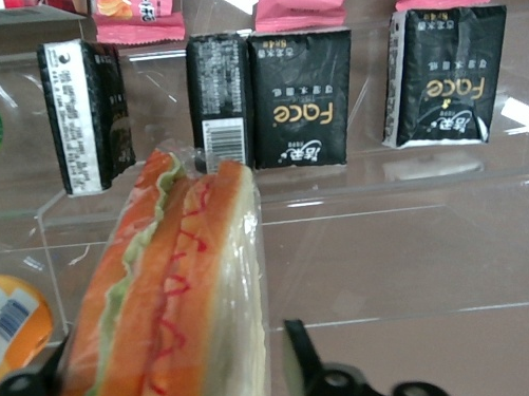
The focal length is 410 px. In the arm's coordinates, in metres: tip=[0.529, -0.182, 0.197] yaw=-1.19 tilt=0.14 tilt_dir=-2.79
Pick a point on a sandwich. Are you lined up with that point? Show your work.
Sandwich: at (167, 302)
Spot straight below the gripper: (208, 194)
Gap right in the image ~ -0.006 m
Gap up in the image ~ 0.023 m, after correcting for the viewing angle (in raw pixels, the point is below the landing spot)
Image right, in the arm's axes = (cos(yaw), sin(yaw)) = (cos(-1.19), sin(-1.19)) = (0.372, -0.928)
Image up, in the arm's axes = (-sin(yaw), cos(yaw)) = (0.928, 0.372)
Move = gap right * image right + gap up * image up = -0.006 * (0.372, -0.928) + 0.023 * (0.928, 0.372) = (0.019, 0.014) m
Target = tip + move = (0.529, -0.182) + (0.019, 0.014) = (0.548, -0.168) m
Length of the move = sqrt(0.019**2 + 0.014**2) = 0.024 m
Lined up (within 0.02 m)? 0.024 >= 0.02, so no
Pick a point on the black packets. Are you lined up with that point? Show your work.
Black packets: at (299, 96)
Spot straight below the gripper: (208, 194)
Gap right in the image ~ 0.055 m
Gap up in the image ~ 0.083 m
Image right, in the arm's axes = (cos(yaw), sin(yaw)) = (cos(-1.19), sin(-1.19)) = (0.372, -0.928)
Image up, in the arm's axes = (-sin(yaw), cos(yaw)) = (0.928, 0.372)
Move = gap right * image right + gap up * image up = 0.055 * (0.372, -0.928) + 0.083 * (0.928, 0.372) = (0.097, -0.020) m
Target = tip + move = (0.529, -0.182) + (0.097, -0.020) = (0.626, -0.202) m
Length of the move = sqrt(0.097**2 + (-0.020)**2) = 0.099 m
Lined up (within 0.02 m)? 0.099 >= 0.02, so no
